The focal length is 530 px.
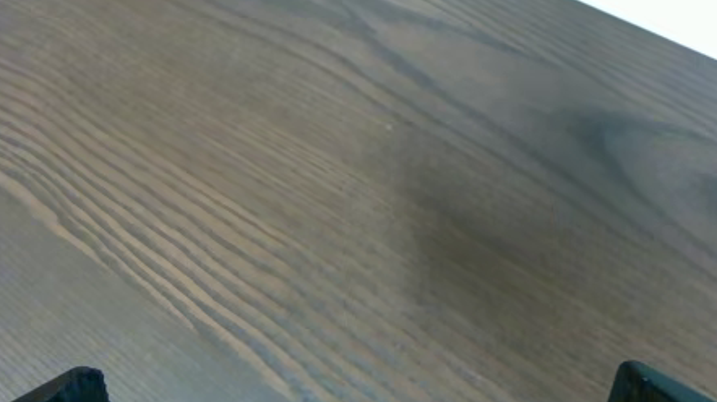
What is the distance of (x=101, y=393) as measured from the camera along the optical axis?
0.314 ft

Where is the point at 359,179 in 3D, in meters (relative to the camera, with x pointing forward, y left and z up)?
(0.354, 0.000, 0.015)

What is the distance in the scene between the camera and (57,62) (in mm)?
400

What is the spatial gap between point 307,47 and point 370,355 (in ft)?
0.751

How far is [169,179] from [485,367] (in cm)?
23.8

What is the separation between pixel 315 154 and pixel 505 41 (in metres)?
0.165

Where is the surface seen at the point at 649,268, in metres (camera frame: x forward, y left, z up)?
(0.324, -0.178, -0.041)

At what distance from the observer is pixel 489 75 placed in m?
0.382

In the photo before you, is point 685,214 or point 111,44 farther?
point 111,44

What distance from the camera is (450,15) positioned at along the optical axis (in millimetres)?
403

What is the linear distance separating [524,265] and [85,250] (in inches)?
11.14

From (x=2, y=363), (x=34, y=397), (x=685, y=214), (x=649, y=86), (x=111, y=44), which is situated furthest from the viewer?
(x=111, y=44)

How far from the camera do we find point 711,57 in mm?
379

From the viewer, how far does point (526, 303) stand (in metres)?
0.318

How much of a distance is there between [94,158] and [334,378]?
0.227m

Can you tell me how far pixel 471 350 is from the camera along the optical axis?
0.309m

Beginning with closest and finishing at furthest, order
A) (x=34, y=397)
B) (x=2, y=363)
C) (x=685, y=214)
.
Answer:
(x=34, y=397) → (x=2, y=363) → (x=685, y=214)

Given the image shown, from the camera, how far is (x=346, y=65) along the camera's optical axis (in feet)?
1.277

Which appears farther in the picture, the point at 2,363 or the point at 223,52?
the point at 223,52

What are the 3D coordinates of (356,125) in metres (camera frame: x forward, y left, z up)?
(0.369, 0.002, 0.053)

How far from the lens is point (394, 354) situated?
30.9cm

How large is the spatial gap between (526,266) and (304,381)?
0.152 meters

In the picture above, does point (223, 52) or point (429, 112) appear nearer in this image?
point (429, 112)
